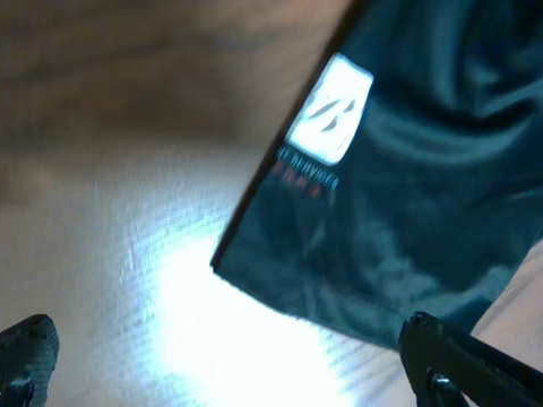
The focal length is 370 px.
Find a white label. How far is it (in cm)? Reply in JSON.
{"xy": [321, 131], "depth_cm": 15.5}
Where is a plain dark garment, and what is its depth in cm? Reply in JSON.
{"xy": [462, 170], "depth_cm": 18.0}
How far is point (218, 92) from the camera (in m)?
0.141
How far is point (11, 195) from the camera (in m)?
0.130
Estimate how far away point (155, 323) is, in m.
0.156
